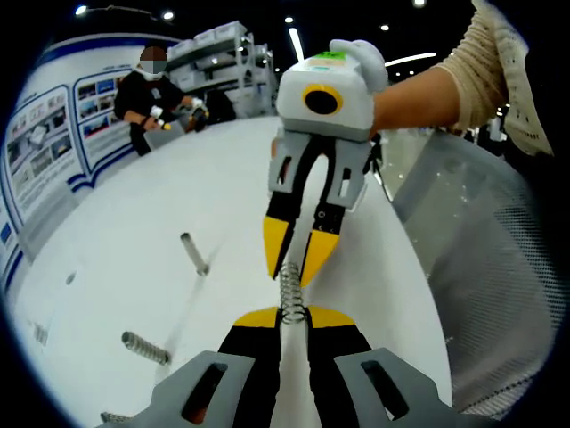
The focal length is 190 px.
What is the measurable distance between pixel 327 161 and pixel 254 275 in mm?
366

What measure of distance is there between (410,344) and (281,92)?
0.789ft

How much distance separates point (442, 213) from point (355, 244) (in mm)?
142

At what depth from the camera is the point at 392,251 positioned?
0.707 feet

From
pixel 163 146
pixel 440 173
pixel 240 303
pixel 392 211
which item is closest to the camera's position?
pixel 240 303

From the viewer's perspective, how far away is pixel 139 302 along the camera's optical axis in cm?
16.4

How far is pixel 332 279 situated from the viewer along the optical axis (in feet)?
0.636

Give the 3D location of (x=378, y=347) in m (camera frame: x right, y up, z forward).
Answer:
(0.081, -0.115, 0.126)

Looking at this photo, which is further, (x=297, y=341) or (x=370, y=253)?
(x=370, y=253)

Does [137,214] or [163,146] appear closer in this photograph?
[137,214]

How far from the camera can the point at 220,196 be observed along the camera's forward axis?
0.356m

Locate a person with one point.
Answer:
(152, 99)

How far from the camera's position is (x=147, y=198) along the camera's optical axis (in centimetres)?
38.6

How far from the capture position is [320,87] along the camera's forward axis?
9.9 centimetres

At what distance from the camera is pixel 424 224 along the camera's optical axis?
0.233 meters

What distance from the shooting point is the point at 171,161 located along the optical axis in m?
0.626

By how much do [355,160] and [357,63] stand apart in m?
0.080

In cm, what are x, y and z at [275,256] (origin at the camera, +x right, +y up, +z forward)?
(-1.0, -3.1, 15.1)

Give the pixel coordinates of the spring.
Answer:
(291, 291)
